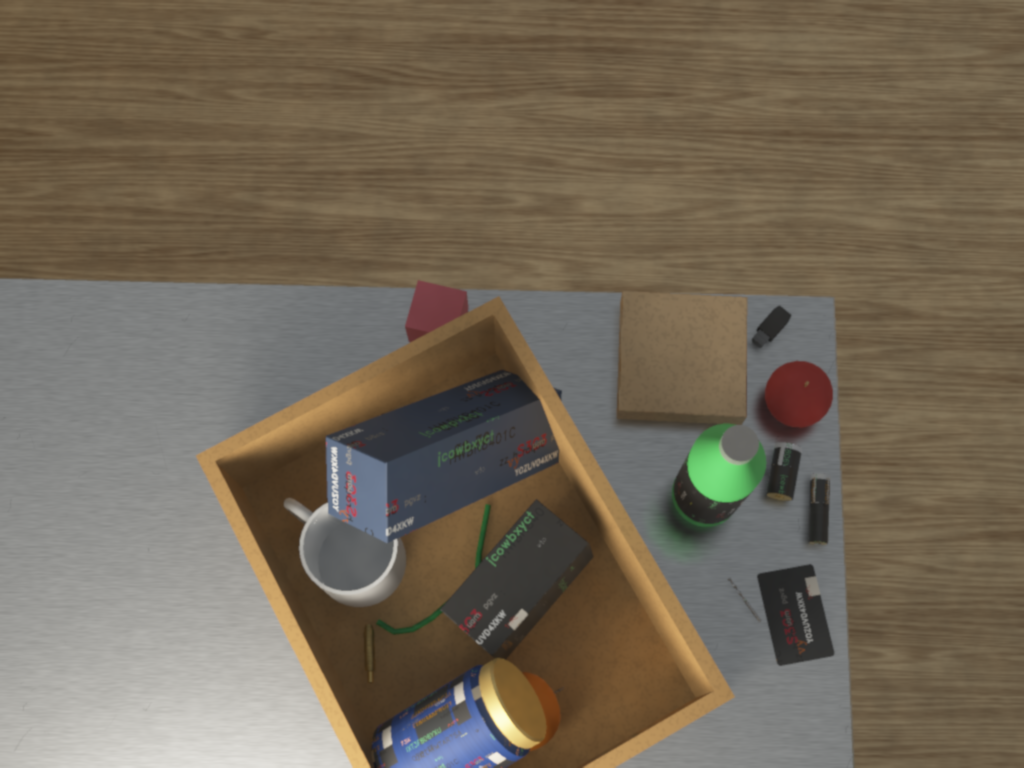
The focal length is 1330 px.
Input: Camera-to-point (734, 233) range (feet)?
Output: 7.1
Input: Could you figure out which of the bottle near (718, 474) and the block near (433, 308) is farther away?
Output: block
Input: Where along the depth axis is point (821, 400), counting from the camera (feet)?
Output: 4.0
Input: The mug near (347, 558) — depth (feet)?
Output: 4.1
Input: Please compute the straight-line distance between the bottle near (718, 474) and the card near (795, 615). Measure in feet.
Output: 0.7
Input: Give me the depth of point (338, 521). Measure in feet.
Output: 4.0
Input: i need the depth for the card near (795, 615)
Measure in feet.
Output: 4.0
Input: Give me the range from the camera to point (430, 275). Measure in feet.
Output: 7.1
